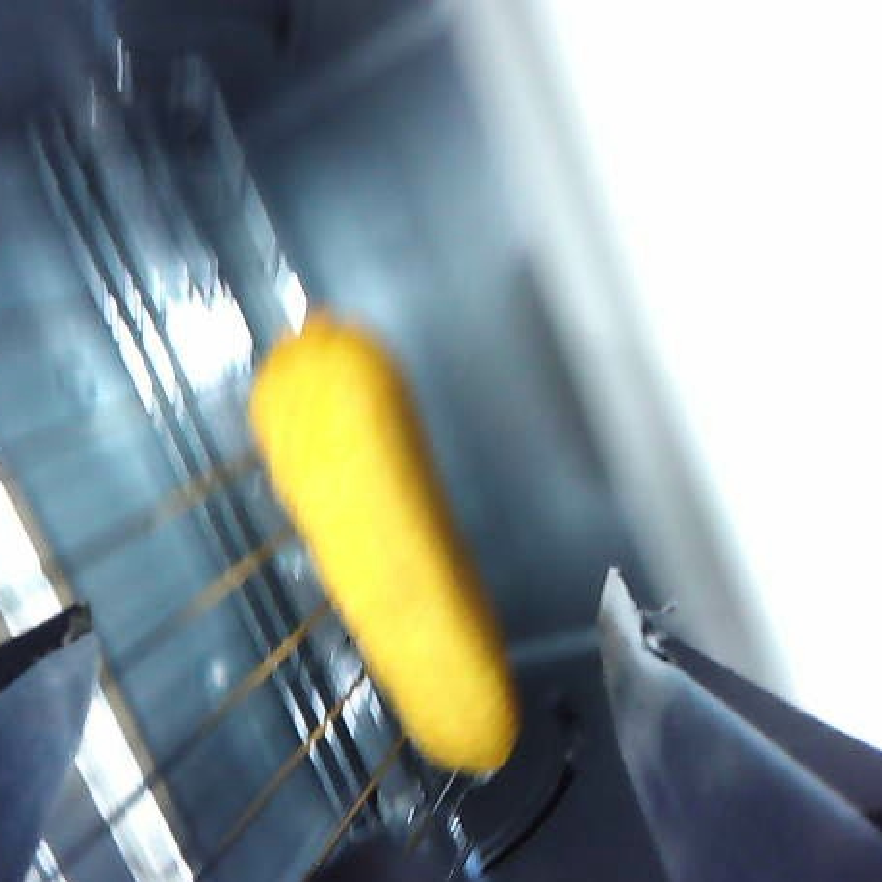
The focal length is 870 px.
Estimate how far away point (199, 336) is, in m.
0.305
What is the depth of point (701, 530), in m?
0.149
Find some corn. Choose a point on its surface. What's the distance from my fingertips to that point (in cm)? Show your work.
Where the fingertips would meet: at (355, 626), depth ≈ 13.4 cm
Corn: at (380, 540), depth ≈ 21.3 cm
Ahead = object depth - fingertip depth = 21.3 - 13.4 = 7.9 cm
Right of the fingertips ≈ 0.6 cm
Down from the fingertips ≈ -0.6 cm
Total distance = √(ahead² + right² + down²) = √(7.9² + 0.6² + (-0.6)²) = 7.9 cm
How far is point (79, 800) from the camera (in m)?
0.063
